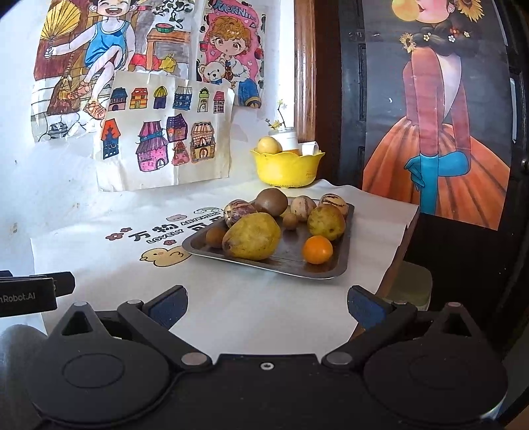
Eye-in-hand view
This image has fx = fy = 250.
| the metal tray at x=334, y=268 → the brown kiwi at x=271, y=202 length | 8 inches. |
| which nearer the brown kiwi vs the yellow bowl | The brown kiwi. |
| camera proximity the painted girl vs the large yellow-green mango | The large yellow-green mango. |
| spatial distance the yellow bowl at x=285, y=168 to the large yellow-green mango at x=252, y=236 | 16 inches. |
